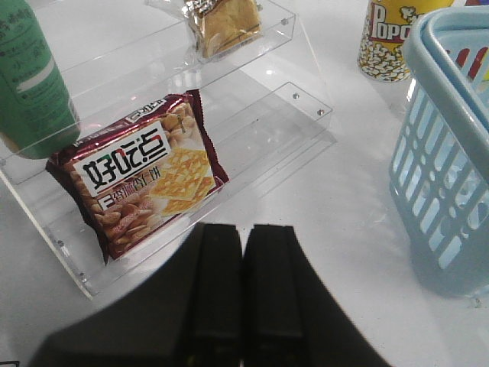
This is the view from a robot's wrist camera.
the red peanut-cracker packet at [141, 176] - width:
136 mm
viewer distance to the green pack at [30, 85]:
280 mm
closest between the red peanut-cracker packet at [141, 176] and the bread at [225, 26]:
the red peanut-cracker packet
